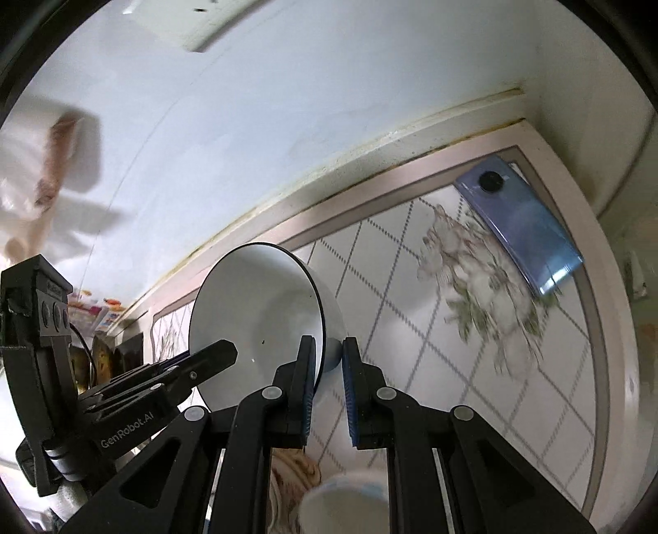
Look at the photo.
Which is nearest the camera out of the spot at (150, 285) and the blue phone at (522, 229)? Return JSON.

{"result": "blue phone at (522, 229)"}

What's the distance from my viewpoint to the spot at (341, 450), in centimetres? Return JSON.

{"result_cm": 23.4}

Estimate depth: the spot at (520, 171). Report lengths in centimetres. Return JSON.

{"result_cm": 19.4}

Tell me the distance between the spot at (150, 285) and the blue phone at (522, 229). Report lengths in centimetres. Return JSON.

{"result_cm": 67.9}

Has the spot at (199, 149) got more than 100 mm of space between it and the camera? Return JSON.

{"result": true}

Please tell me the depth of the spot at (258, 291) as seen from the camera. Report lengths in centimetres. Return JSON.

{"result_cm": 16.7}

